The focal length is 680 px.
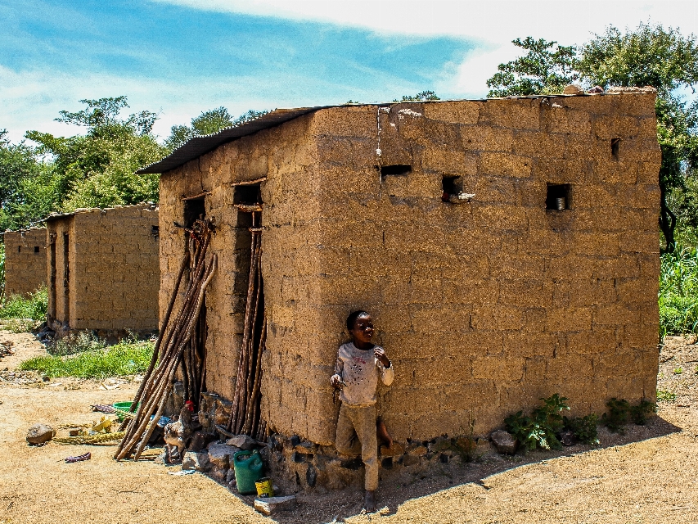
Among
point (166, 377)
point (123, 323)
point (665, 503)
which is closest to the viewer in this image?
point (665, 503)

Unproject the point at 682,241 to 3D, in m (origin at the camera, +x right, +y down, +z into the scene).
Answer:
(8.24, -0.52, 16.79)

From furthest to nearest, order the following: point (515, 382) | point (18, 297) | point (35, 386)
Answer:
point (18, 297) > point (35, 386) > point (515, 382)

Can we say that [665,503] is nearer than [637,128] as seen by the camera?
Yes

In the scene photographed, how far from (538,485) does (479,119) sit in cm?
286

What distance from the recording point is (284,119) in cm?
546

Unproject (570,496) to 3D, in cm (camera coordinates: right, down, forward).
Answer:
(156, 165, 479)

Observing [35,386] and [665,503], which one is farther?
[35,386]

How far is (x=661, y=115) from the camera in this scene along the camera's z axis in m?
15.5

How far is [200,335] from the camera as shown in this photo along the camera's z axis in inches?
287

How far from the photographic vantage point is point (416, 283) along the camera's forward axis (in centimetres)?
522

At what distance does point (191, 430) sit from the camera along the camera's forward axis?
695cm

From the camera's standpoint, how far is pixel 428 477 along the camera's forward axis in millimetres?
5215

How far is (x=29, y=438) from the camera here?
748 centimetres

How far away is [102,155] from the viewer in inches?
1068

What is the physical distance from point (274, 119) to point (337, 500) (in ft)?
9.77

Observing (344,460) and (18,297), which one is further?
(18,297)

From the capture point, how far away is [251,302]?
20.2ft

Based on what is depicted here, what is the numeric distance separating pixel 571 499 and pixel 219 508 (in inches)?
104

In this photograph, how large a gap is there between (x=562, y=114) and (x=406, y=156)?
1578 millimetres

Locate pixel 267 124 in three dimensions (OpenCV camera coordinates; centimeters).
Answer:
(-68, -115, 568)

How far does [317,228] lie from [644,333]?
3214 mm

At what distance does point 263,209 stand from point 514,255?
218cm
